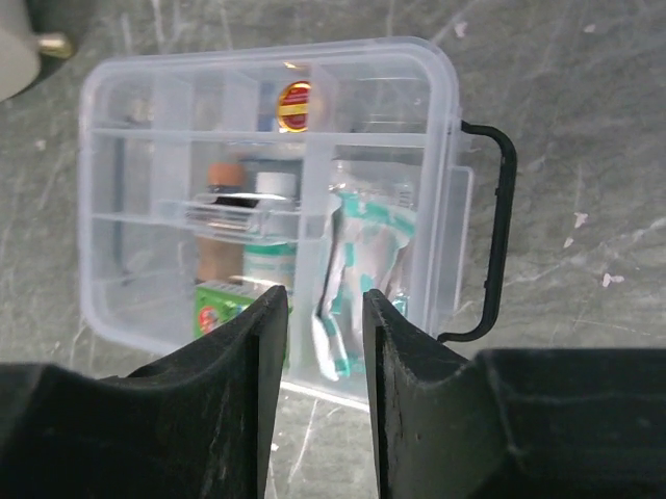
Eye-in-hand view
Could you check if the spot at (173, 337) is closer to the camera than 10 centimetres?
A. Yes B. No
B.
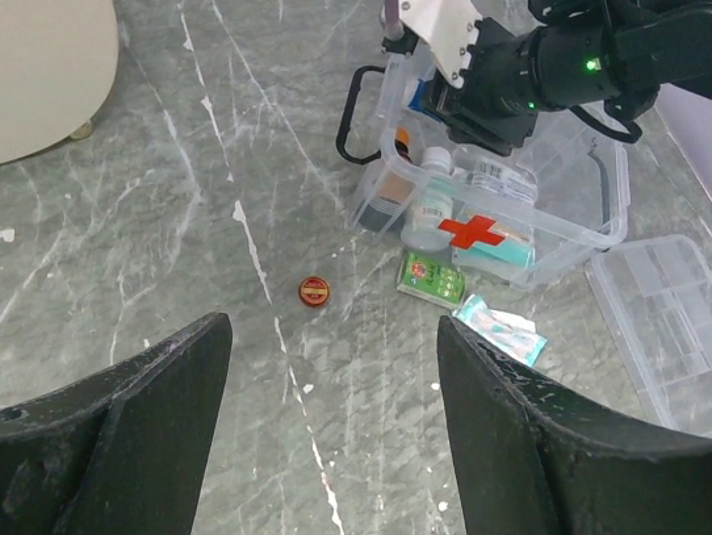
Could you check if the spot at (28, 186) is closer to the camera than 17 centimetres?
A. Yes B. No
B.
